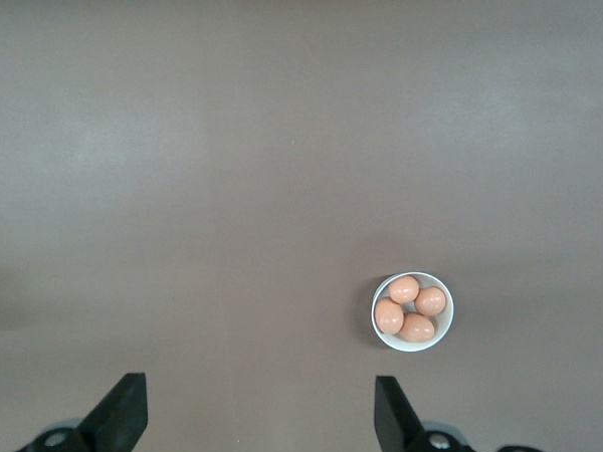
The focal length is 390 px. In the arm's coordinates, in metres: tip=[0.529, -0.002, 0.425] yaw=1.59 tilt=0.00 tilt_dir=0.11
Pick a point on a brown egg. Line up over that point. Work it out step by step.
Brown egg: pixel (389, 313)
Spot straight below the gripper: (279, 248)
Offset right in the image ≈ 0.156 m
Offset up in the image ≈ -0.090 m
Image right, in the arm's axes = (cos(yaw), sin(yaw)) = (cos(1.59), sin(1.59)) = (-0.019, 1.000)
Image up, in the arm's axes = (-sin(yaw), cos(yaw)) = (-1.000, -0.019)
Move = offset right × image right + offset up × image up = 0.156 × (-0.019, 1.000) + (-0.090) × (-1.000, -0.019) = (0.087, 0.158) m
New position = tip + move = (0.529, -0.002) + (0.087, 0.158) = (0.616, 0.156) m
Length of the move = √(0.087² + 0.158²) = 0.180 m
Lined up before the move (within 0.02 m)? 0.180 ≥ 0.02, so no
